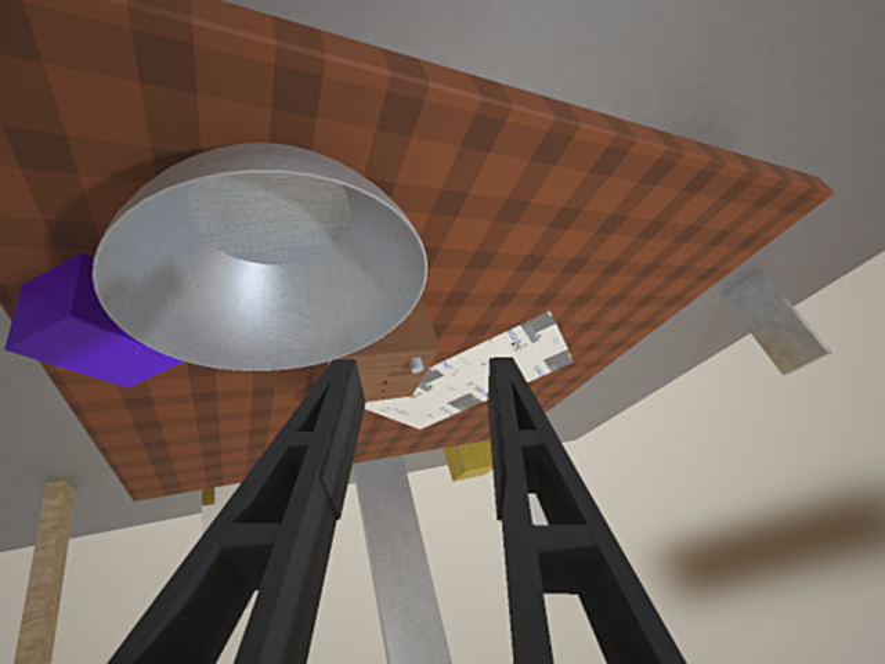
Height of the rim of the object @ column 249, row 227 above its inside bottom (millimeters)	71 mm
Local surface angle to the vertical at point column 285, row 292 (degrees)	35°
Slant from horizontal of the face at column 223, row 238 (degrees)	0°
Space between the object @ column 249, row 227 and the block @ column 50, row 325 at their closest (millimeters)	34 mm
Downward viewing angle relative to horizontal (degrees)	29°
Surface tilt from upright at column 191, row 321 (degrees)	24°
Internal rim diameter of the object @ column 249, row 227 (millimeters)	172 mm
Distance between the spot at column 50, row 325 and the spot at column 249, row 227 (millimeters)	127 mm
